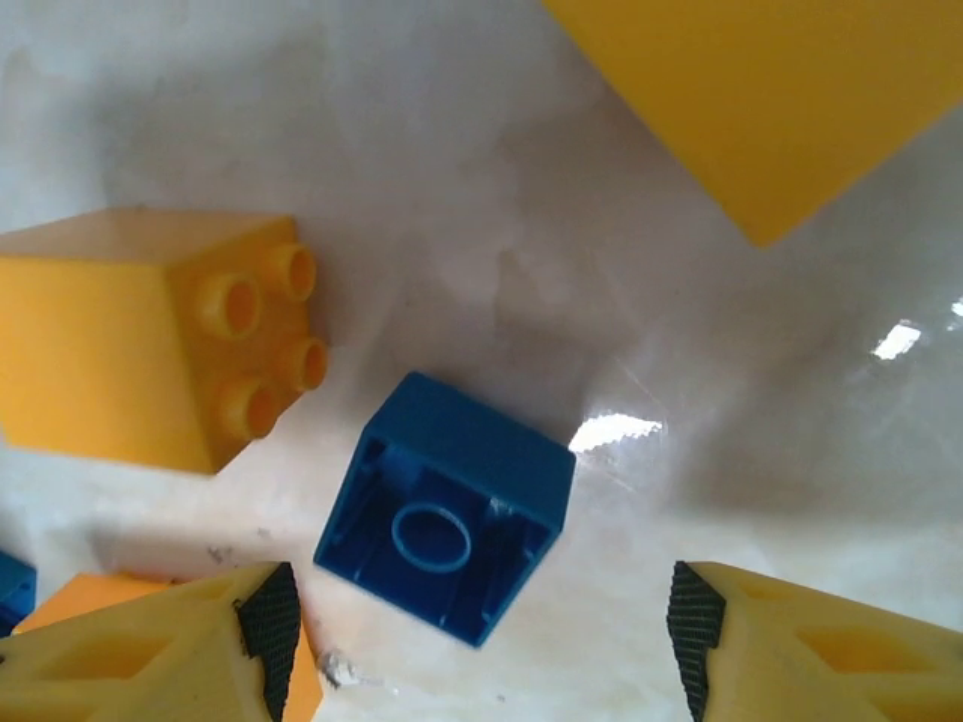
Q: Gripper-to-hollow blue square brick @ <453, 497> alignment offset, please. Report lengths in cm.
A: Left 0.5 cm, up 1.4 cm
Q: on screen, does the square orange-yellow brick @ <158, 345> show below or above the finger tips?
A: Above
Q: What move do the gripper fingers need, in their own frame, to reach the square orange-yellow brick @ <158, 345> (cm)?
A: Left 4.3 cm, up 4.2 cm, forward 0.2 cm
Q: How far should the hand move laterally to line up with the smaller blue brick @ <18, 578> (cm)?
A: Left 12.9 cm
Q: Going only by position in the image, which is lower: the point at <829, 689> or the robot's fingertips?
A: The point at <829, 689>
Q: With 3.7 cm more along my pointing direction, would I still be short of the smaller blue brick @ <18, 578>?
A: Yes
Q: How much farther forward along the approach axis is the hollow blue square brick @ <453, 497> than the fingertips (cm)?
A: 0.6 cm
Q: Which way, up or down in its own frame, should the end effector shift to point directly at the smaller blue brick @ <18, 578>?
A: Down
